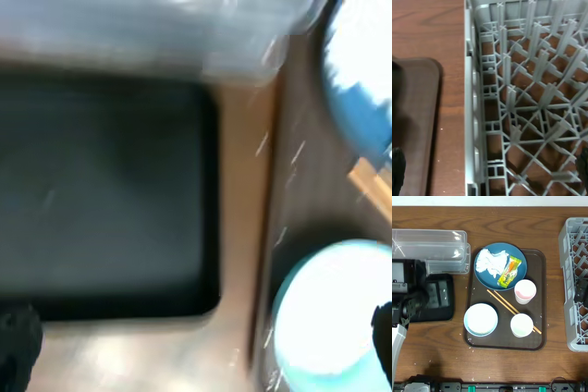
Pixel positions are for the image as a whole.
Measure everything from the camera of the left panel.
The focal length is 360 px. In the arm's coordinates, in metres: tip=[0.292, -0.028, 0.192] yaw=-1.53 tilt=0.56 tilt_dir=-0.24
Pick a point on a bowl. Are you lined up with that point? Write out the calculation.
Bowl: pixel (348, 305)
Where the gripper would land: (163, 255)
Error right in the picture ≈ 0.165 m
Error up in the picture ≈ -0.046 m
Picture right, in the arm's axes = (cos(yaw), sin(yaw)) = (cos(-1.53), sin(-1.53)) = (0.041, -0.999)
Picture up, in the arm's axes = (-sin(yaw), cos(yaw)) = (0.999, 0.041)
Move = error right × picture right + error up × picture up = 0.165 × (0.041, -0.999) + (-0.046) × (0.999, 0.041) = (-0.039, -0.167) m
Goal = tip + move = (0.292, -0.028) + (-0.039, -0.167) = (0.253, -0.195) m
Distance to move = √((-0.039)² + (-0.167)²) = 0.171 m
Lined up (within 0.02 m)? 0.171 ≥ 0.02, so no
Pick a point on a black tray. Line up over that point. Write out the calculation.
Black tray: pixel (39, 186)
Where the gripper would land: (163, 255)
Error right in the picture ≈ -0.100 m
Error up in the picture ≈ 0.055 m
Picture right, in the arm's axes = (cos(yaw), sin(yaw)) = (cos(-1.53), sin(-1.53)) = (0.041, -0.999)
Picture up, in the arm's axes = (-sin(yaw), cos(yaw)) = (0.999, 0.041)
Move = error right × picture right + error up × picture up = -0.100 × (0.041, -0.999) + 0.055 × (0.999, 0.041) = (0.051, 0.102) m
Goal = tip + move = (0.292, -0.028) + (0.051, 0.102) = (0.343, 0.074) m
Distance to move = √(0.051² + 0.102²) = 0.114 m
Lined up before the move (within 0.02 m)? 0.114 ≥ 0.02, so no
